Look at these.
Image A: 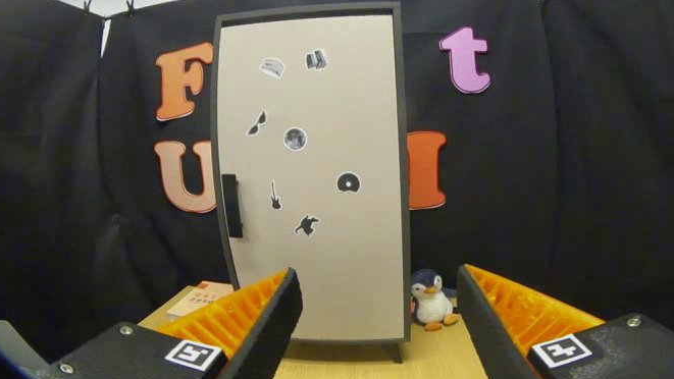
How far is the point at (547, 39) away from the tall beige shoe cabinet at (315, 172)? 1.187 meters
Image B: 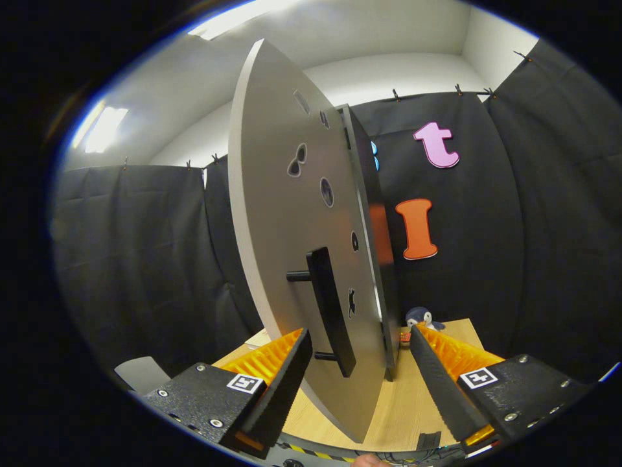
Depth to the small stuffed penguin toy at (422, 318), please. 0.562 meters
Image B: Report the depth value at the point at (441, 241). 0.766 meters
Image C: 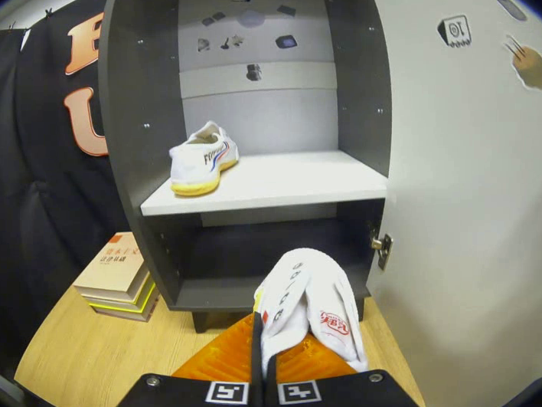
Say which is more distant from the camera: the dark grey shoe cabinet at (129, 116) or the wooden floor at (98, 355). the wooden floor
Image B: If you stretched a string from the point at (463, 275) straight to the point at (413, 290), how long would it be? 0.243 meters
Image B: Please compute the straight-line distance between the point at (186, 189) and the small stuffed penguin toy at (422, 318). 1.549 meters
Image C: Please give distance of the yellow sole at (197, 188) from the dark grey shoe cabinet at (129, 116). 0.142 meters
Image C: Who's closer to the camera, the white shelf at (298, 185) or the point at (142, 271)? the white shelf at (298, 185)
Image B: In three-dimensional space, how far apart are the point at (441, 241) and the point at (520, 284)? 0.478 meters
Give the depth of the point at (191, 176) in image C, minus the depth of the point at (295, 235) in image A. -0.358 meters
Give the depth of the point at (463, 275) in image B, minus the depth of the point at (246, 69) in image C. 0.259 meters
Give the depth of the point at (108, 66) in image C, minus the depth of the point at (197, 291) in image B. -0.934 meters
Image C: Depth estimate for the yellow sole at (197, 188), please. 0.289 meters
